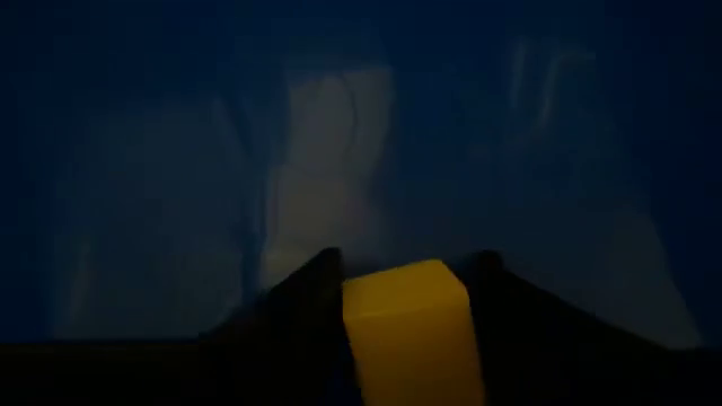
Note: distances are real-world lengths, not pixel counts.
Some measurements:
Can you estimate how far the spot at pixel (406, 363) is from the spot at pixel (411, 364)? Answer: Looks like 0.1 centimeters.
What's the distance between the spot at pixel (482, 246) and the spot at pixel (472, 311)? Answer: It comes to 2.1 centimeters.
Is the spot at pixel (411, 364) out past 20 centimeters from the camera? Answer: no
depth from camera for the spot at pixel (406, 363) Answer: Depth: 8.9 centimeters.
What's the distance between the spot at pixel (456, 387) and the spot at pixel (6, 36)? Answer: Roughly 17.3 centimeters.
